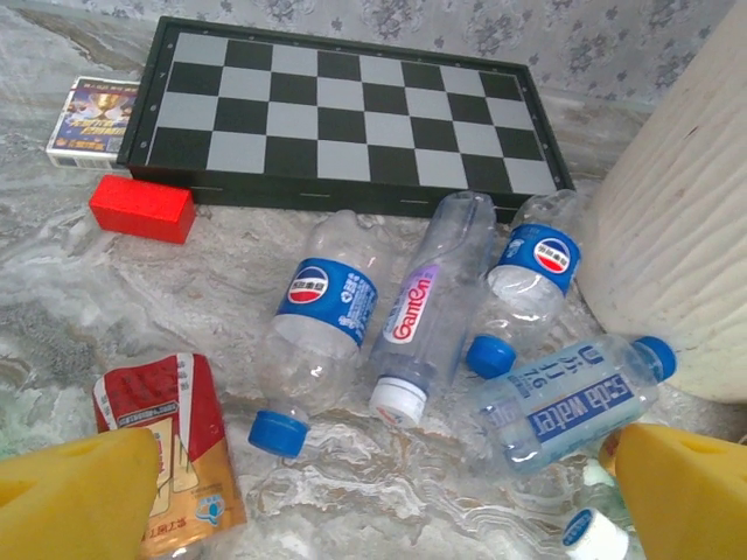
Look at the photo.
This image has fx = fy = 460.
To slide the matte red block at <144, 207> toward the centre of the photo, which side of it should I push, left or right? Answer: Left.
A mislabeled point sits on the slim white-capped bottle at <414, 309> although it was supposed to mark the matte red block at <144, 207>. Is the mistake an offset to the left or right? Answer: Right.
